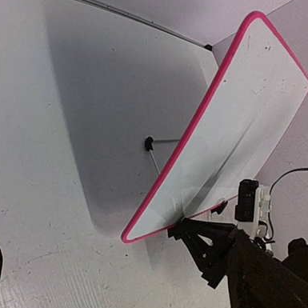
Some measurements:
Input: From the wrist camera, does the board at column 243, row 113 show up left or right of the gripper?
Output: right
Input: How far ahead of the fingertips is the board at column 243, row 113, measured along the gripper's pointing direction?
Output: around 8.8 inches
